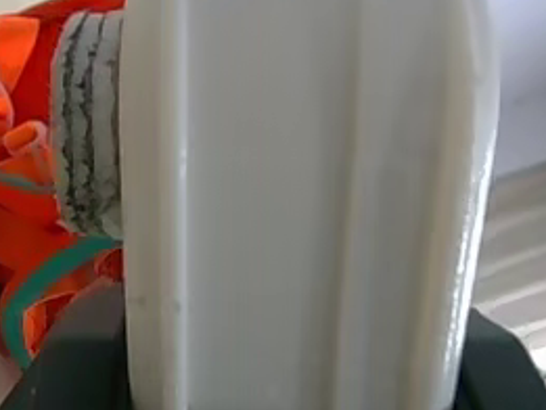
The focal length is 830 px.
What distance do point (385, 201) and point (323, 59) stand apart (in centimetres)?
1.2

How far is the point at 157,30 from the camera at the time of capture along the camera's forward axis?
0.066 meters

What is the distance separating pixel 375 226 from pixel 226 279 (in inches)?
0.48

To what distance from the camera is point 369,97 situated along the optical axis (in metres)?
0.066

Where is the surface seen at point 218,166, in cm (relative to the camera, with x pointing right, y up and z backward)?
(-0.4, 0.3, -6.5)

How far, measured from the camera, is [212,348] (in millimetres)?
65

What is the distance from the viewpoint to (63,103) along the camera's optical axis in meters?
0.075

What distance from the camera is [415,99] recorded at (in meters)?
0.066

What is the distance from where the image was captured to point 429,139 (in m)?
0.066

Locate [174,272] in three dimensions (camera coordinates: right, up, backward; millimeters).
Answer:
(-8, -5, -65)

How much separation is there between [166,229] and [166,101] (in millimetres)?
10

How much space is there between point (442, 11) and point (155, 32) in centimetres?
2.2

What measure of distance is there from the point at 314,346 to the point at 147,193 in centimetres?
1.8

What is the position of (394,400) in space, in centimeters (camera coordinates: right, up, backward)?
(1.0, -1.6, -6.6)

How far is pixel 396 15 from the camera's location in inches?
2.62

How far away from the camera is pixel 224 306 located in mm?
65

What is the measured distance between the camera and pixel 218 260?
0.065 meters
